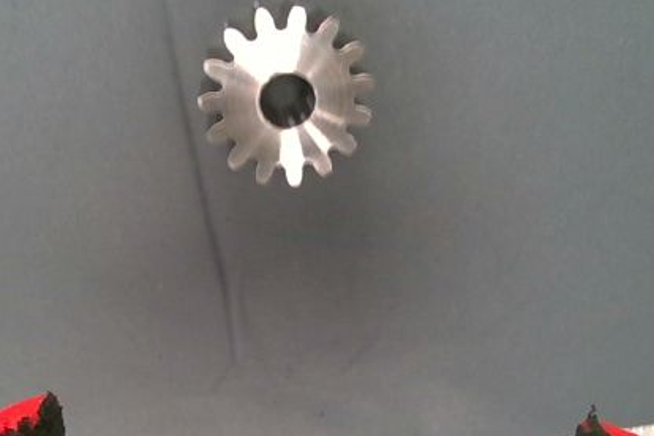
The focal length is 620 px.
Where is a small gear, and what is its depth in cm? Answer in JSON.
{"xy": [285, 101], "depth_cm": 20.3}
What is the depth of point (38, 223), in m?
0.23
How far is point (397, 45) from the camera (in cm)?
20.3
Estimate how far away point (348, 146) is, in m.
0.21
